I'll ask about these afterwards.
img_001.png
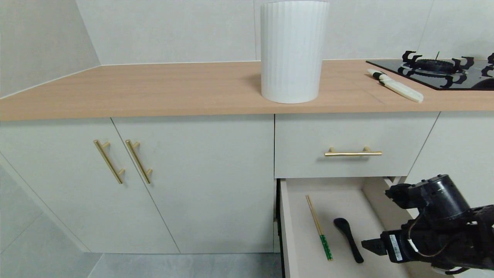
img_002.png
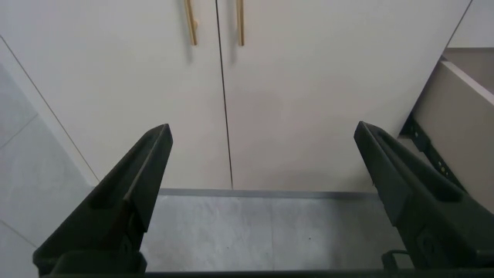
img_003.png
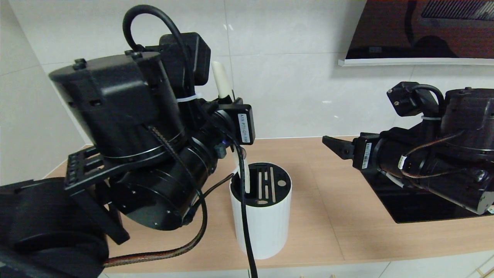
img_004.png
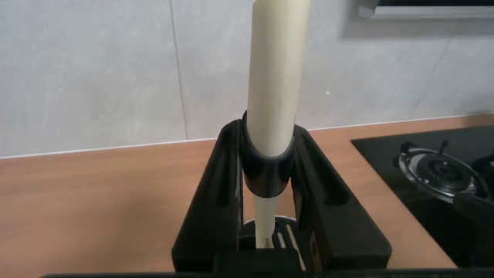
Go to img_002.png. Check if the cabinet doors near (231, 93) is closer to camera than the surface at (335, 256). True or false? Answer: True.
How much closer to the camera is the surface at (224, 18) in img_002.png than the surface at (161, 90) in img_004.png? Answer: 24.4 cm.
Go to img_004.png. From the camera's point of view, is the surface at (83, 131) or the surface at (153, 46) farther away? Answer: The surface at (83, 131).
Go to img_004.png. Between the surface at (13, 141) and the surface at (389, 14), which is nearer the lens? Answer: The surface at (389, 14).
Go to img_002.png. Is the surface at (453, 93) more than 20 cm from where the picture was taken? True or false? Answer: True.
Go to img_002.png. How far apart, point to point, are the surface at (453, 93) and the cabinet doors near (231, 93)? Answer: Approx. 42.0 cm.
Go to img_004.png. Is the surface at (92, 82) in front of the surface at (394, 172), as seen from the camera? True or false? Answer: True.
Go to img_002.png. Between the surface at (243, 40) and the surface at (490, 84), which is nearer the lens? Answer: The surface at (243, 40).
